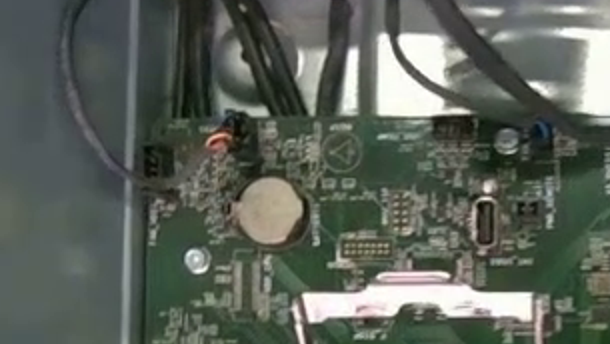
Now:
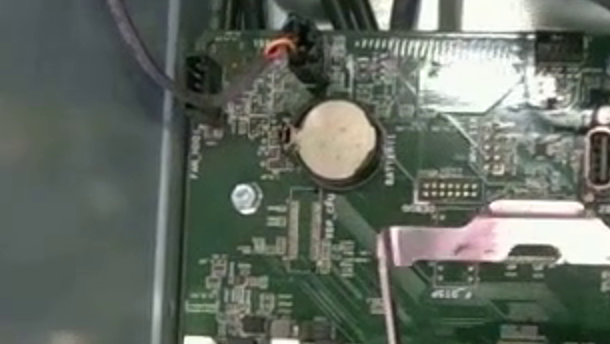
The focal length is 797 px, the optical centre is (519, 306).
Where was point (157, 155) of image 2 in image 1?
[120, 227]
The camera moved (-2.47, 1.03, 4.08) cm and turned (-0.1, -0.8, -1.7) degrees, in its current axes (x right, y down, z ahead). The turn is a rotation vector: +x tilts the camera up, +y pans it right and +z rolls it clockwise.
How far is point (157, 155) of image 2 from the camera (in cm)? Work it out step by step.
Match in image 1: (120, 227)
Lens distortion: small
With the camera's turn undone = (120, 227) rotated by (0.1, 0.8, 1.7) degrees = (136, 215)
Parallax in y = 215 − 155 = 60 px
Pixels from centre = 215 − 306 = -91 px
Depth = (focal length × move down − pixels from centre × move ahead) ÷ parallax = (797 × 1.03 − (-91) × 4.08) ÷ 60 = (820.91 − (-371.28)) ÷ 60 = 1192.19 ÷ 60 = 19.9 cm
